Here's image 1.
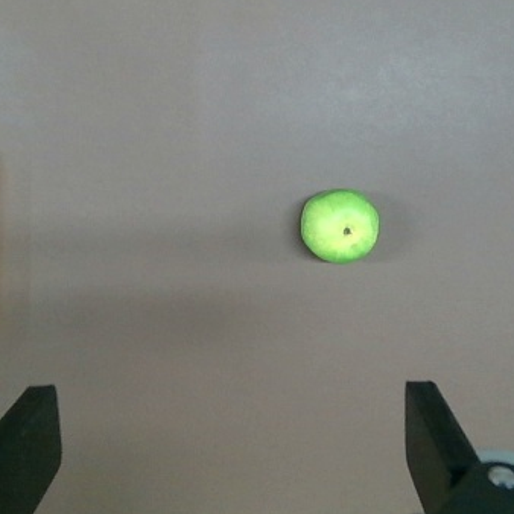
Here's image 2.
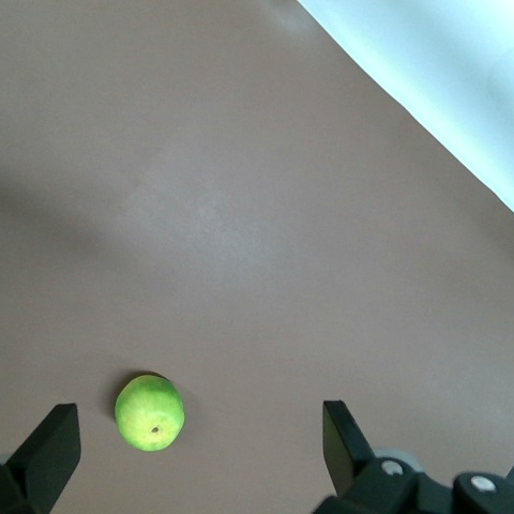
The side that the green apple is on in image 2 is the left.
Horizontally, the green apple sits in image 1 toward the right.
